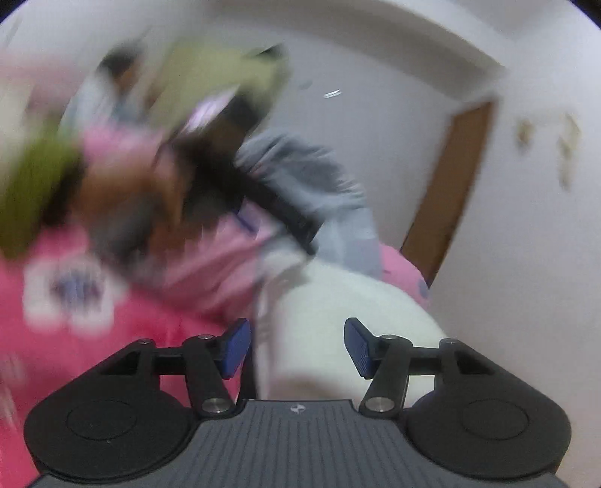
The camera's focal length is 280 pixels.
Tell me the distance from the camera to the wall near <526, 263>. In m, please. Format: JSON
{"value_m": 0.92}

